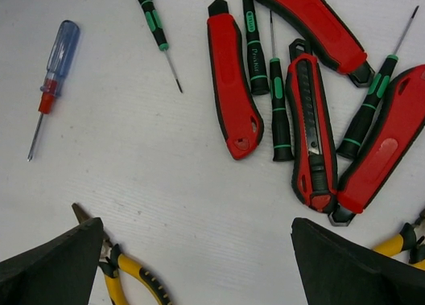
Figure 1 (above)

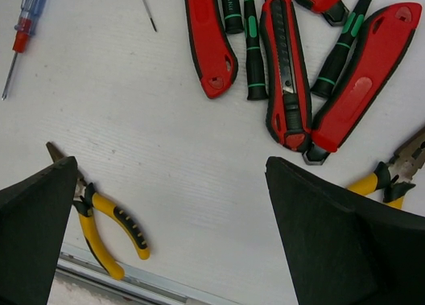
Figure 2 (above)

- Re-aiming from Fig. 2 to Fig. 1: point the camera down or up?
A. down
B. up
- B.
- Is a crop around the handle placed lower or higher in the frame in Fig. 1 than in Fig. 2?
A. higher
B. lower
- B.
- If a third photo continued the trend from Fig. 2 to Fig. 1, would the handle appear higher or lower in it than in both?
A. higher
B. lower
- B.
